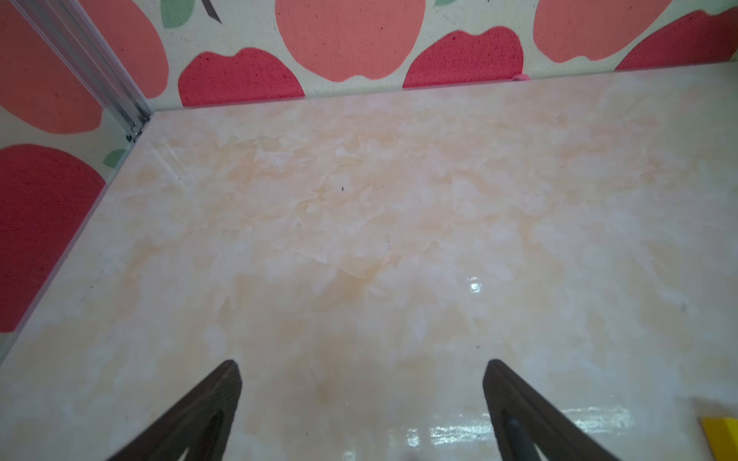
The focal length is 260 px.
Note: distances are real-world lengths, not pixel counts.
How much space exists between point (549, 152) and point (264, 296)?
32.1cm

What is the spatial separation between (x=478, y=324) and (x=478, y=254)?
0.185 feet

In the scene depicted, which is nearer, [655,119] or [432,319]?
[432,319]

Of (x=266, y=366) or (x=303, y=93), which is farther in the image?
(x=303, y=93)

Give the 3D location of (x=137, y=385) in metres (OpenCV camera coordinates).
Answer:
(-0.156, 0.101, 0.176)

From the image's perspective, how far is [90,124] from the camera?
340 millimetres

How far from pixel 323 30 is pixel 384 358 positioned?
0.372m

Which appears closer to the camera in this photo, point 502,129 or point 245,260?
point 245,260

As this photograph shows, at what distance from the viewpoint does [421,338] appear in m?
0.185

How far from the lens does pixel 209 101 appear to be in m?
0.395

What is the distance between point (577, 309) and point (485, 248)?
0.074 meters

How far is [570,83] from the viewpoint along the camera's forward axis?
1.170 ft

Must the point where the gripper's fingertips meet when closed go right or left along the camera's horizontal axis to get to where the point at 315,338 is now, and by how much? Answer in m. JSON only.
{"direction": "left", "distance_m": 0.036}

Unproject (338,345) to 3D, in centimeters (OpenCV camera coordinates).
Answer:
(-1.9, 8.0, 18.4)

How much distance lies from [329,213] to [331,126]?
5.13 inches

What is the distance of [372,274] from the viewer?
21.4 centimetres

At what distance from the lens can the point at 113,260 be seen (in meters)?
0.232

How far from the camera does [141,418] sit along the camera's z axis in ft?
0.541

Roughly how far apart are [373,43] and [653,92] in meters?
0.374

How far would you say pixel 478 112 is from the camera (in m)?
0.330

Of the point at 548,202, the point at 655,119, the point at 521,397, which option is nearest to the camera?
the point at 521,397

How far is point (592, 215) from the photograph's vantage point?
23.7 centimetres

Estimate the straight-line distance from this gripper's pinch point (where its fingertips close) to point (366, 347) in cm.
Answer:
9.2

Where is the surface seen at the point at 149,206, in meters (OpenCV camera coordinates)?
(-0.221, -0.019, 0.265)

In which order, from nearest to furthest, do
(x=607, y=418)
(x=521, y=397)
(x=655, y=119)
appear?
(x=521, y=397), (x=607, y=418), (x=655, y=119)

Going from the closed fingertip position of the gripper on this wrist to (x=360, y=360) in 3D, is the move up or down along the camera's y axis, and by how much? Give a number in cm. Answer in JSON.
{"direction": "down", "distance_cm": 3.6}

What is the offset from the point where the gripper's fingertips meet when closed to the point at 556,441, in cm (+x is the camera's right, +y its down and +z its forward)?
(4.6, -0.2, -3.3)
